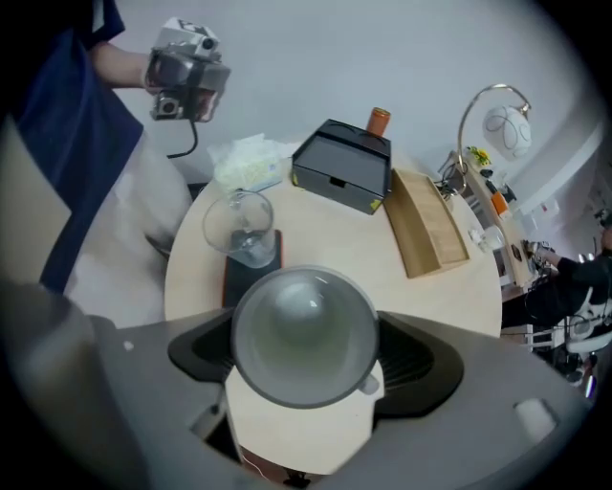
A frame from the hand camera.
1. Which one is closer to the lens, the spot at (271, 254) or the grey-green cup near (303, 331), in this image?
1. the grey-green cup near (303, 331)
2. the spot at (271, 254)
1
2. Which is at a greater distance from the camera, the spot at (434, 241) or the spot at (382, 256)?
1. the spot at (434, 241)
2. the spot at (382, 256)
2
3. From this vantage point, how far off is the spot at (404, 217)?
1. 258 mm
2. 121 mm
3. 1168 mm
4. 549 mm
1
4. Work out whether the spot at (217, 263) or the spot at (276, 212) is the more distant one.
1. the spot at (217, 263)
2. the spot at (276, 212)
2
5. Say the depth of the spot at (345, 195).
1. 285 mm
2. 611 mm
1
